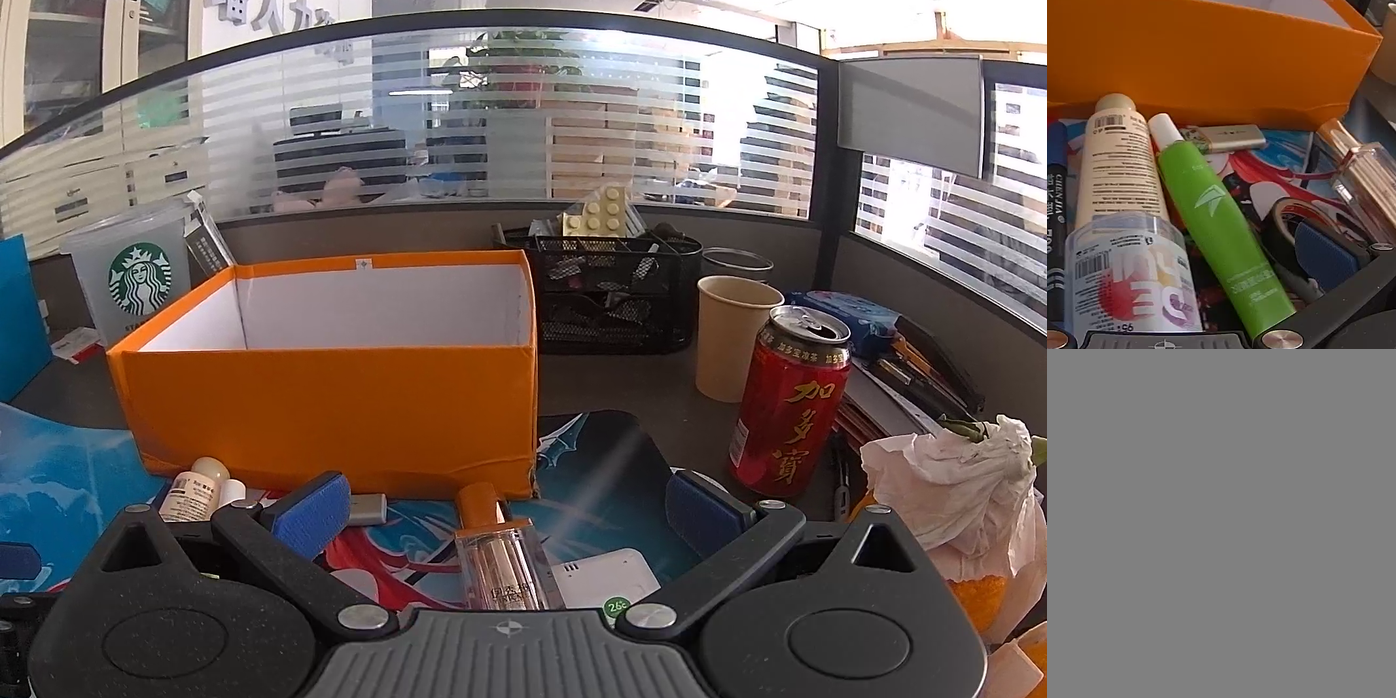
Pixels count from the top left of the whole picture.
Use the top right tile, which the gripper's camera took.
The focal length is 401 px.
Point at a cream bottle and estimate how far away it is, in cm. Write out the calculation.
Position in the image: (1118, 164)
Opposite edges: (1080, 163), (1155, 155)
Size in the image = √((1155 - 1080)² + (163 - 155)²) = 75 px
Real size ≈ 4.5 cm
Depth = focal length × real size / size in the image = 401 × 4.5 / 75 = 24.1 cm
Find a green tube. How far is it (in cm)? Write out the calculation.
Position in the image: (1220, 228)
Opposite edges: (1190, 235), (1238, 207)
Size in the image = √((1238 - 1190)² + (235 - 207)²) = 56 px
Real size ≈ 3.2 cm
Depth = focal length × real size / size in the image = 401 × 3.2 / 56 = 22.9 cm
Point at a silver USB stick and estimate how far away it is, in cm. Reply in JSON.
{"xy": [1233, 138], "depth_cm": 29.5}
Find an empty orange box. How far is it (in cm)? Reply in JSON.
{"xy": [1182, 57], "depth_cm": 26.6}
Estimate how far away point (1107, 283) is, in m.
0.149
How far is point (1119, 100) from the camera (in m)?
0.262
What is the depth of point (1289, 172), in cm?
29.4
